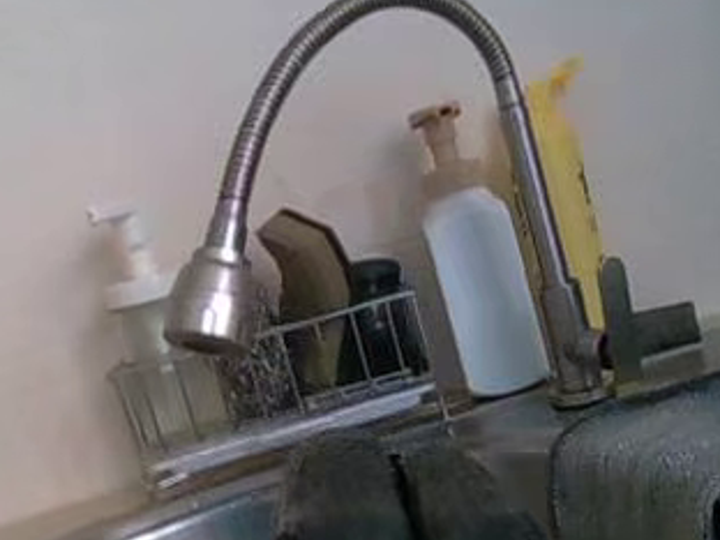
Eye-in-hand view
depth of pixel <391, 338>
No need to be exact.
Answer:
Approximately 590 millimetres.
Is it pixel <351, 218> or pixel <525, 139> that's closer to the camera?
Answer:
Pixel <525, 139>.
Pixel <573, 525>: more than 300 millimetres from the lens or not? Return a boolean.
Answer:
True
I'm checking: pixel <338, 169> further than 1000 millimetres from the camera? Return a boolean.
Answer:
False
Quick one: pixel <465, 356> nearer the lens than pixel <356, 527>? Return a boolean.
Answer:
False
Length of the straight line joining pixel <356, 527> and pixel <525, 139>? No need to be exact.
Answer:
Approximately 479 millimetres.
